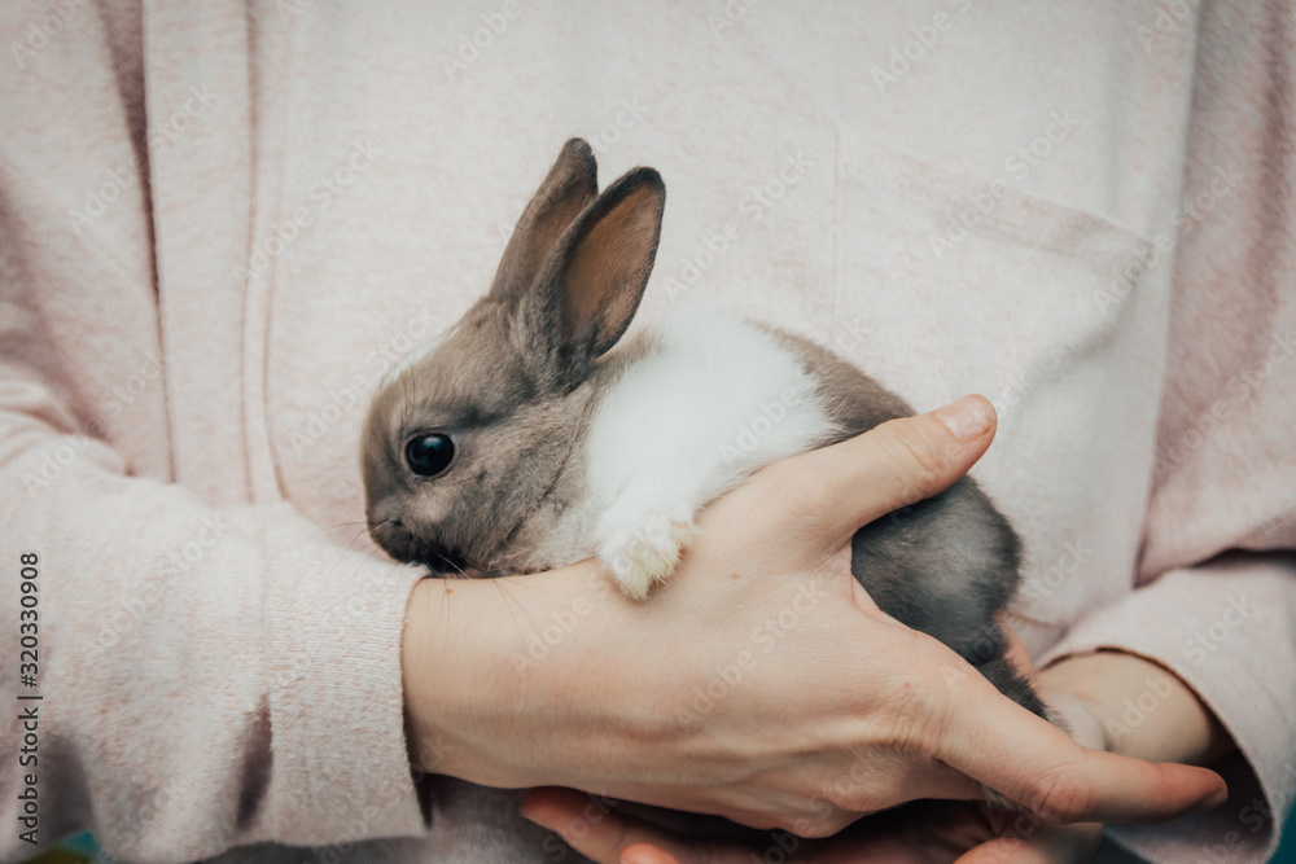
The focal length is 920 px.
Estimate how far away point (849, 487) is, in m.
0.187
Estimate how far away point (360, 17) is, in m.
0.240
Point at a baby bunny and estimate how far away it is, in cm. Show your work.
Location: (642, 430)
Edge pixels: (419, 352), (1015, 560)
Size in the image = sqrt((1015 - 419)**2 + (560 - 352)**2) = 631 px
True size ~ 14.5 cm
Depth = focal length * true size / size in the image = 920 * 14.5 / 631 = 21.1 cm
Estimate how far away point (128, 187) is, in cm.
22.5
